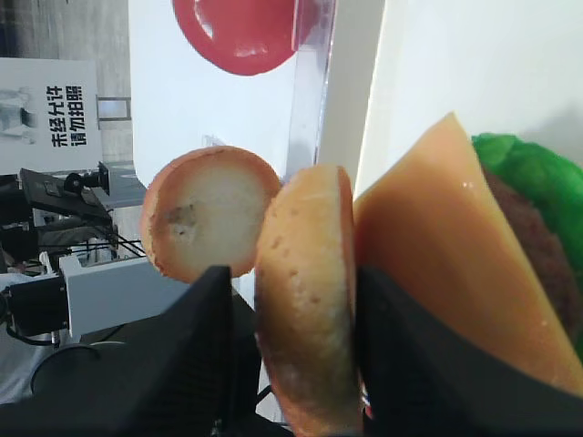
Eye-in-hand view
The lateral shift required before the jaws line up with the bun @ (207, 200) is 5 cm to the left.
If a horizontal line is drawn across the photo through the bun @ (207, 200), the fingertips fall below it.
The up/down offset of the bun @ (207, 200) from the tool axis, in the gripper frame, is 3 cm down.
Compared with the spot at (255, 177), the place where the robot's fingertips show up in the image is lower.
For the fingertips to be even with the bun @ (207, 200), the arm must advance 16 cm.
